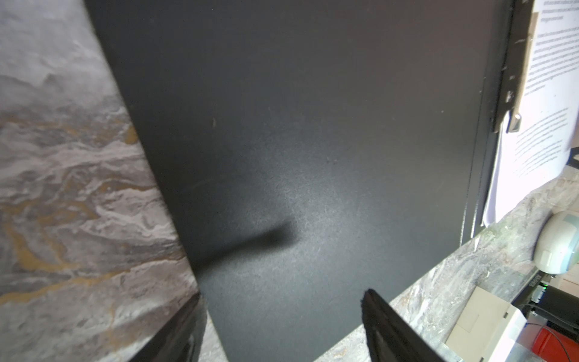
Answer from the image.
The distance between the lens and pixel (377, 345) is 3.2 inches.
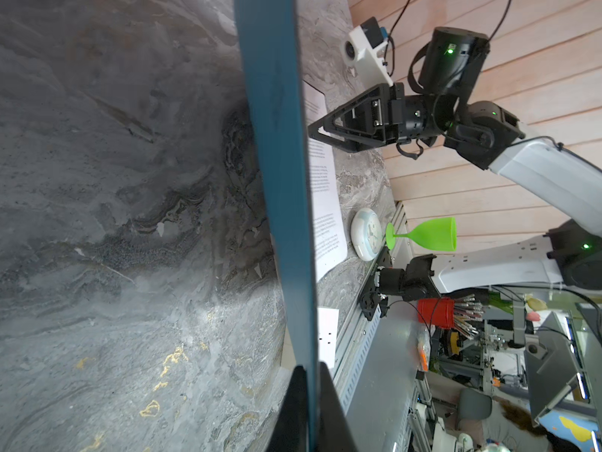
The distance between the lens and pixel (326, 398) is 2.9 inches.
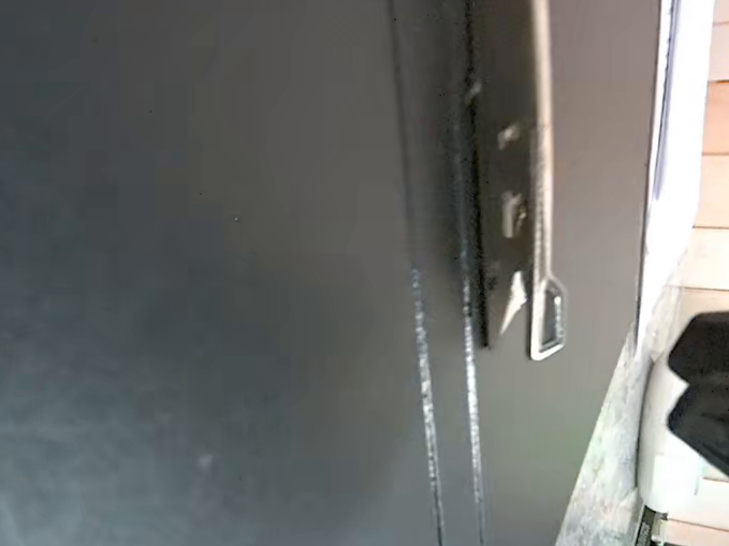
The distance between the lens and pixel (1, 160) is 2.0 inches.
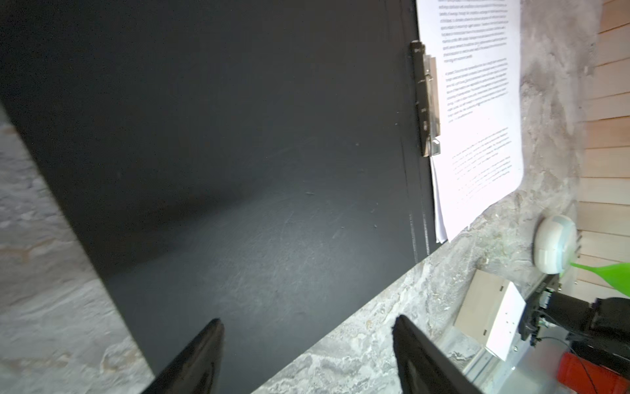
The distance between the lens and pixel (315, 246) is 6.8 inches.
